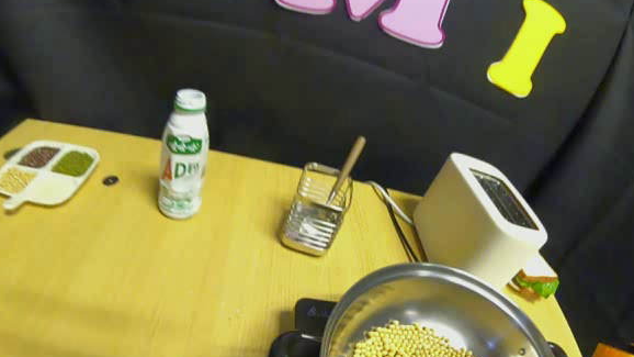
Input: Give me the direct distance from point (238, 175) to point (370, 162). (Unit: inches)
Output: 12.9 inches.
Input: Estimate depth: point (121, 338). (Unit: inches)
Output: 11.3 inches.
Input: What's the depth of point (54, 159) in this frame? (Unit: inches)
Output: 18.4 inches.
